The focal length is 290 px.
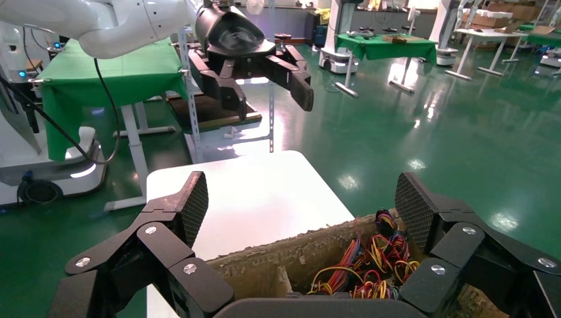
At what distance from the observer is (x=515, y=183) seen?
2148 millimetres

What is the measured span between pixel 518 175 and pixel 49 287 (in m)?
3.094

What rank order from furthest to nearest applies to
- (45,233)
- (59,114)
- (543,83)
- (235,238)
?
(543,83), (45,233), (59,114), (235,238)

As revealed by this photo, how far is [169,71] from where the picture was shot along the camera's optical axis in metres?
1.311

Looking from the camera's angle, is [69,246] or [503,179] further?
[503,179]

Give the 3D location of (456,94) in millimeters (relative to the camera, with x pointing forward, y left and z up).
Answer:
(3769, -2284, 892)

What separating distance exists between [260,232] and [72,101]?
1110 mm

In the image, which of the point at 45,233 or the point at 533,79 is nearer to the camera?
the point at 45,233

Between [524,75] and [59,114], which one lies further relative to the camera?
[524,75]

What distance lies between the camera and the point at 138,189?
1.859 metres

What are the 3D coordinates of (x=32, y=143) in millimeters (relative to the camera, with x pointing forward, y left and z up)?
(1590, 1391, 105)

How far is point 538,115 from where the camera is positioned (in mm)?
3276

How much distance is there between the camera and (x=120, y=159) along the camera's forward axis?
84.60 inches

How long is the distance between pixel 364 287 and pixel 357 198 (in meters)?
1.572

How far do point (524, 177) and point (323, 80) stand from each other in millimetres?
2598

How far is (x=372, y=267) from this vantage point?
43.8 cm

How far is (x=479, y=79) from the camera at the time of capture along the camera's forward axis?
4.382 meters

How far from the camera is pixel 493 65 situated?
16.074 ft

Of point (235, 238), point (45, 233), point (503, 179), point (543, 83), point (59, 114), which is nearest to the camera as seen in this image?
point (235, 238)

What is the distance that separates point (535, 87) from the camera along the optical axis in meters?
4.147

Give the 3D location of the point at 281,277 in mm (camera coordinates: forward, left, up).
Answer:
(376, 1, -151)

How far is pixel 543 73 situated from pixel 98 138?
646.8 cm

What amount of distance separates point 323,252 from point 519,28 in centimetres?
700.2
